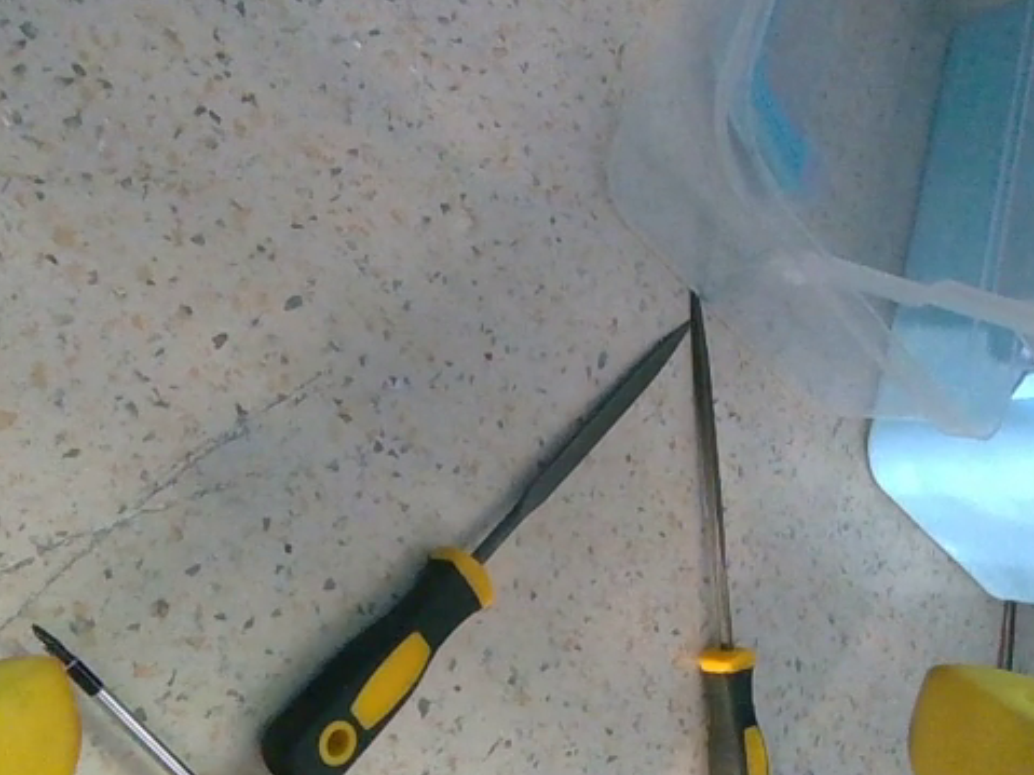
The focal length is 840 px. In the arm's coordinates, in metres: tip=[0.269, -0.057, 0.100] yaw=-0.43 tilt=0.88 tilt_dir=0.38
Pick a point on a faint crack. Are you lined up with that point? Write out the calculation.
Faint crack: pixel (121, 514)
Where the gripper would land if lowered vertically: (191, 617)
Offset right in the picture ≈ -0.014 m
Offset up in the picture ≈ 0.020 m
Picture right, in the arm's axes = (cos(yaw), sin(yaw)) = (cos(-0.43), sin(-0.43)) = (0.909, -0.417)
Picture up, in the arm's axes = (-sin(yaw), cos(yaw)) = (0.417, 0.909)
Move = offset right × picture right + offset up × picture up = -0.014 × (0.909, -0.417) + 0.020 × (0.417, 0.909) = (-0.004, 0.024) m
New position = tip + move = (0.269, -0.057) + (-0.004, 0.024) = (0.265, -0.033) m
Distance to move = √((-0.004)² + 0.024²) = 0.024 m
Lined up (within 0.02 m)? 0.024 ≥ 0.02, so no
